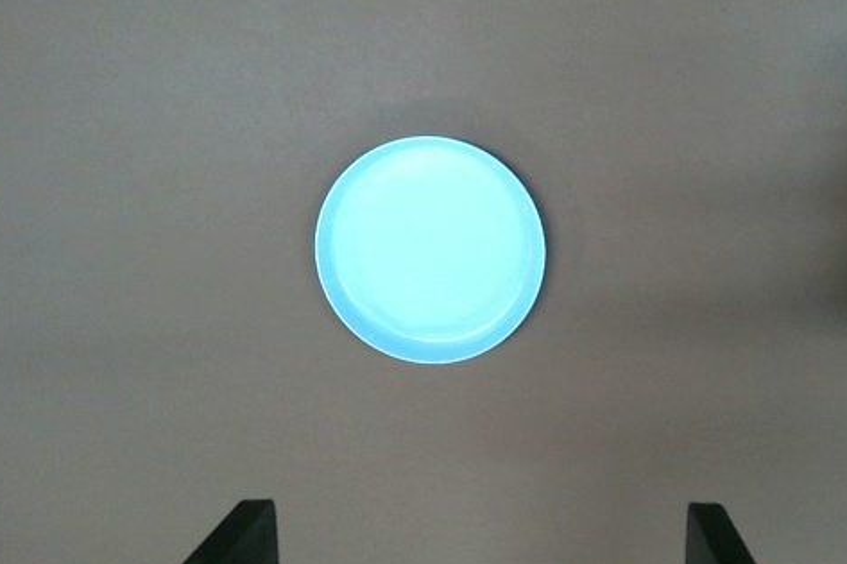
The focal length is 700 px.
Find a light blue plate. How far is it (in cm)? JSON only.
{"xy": [430, 231], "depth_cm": 56.9}
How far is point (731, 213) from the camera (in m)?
0.56
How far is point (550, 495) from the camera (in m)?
0.62
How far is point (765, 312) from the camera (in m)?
0.58
